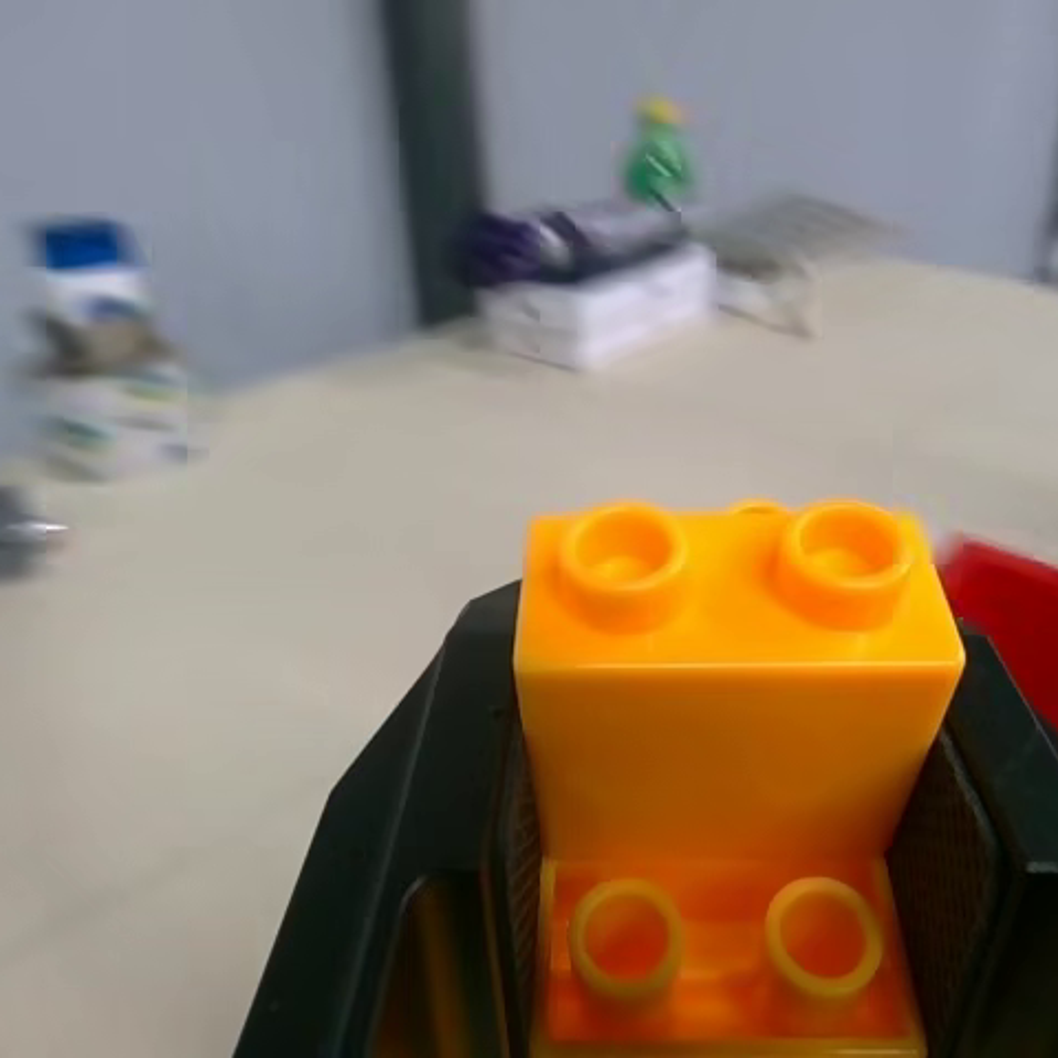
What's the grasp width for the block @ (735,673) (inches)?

1.3 inches

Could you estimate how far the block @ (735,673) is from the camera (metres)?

0.065 metres

